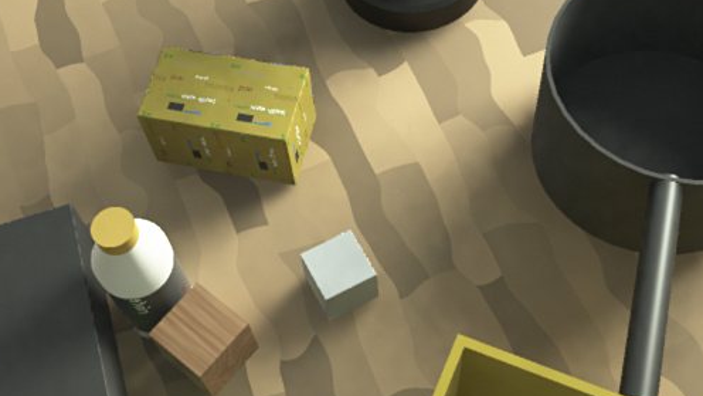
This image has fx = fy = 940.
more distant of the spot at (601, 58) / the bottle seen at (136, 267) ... the spot at (601, 58)
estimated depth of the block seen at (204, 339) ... 67.1 cm
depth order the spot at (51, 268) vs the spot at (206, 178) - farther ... the spot at (206, 178)
